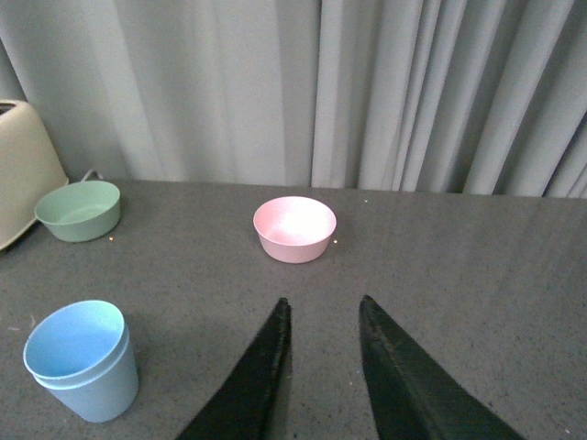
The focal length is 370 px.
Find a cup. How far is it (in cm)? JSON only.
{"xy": [78, 353], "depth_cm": 34.2}
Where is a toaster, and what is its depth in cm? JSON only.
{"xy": [31, 171], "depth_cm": 57.2}
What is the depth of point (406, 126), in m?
0.604
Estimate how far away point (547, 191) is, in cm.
69.1
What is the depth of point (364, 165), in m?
0.675
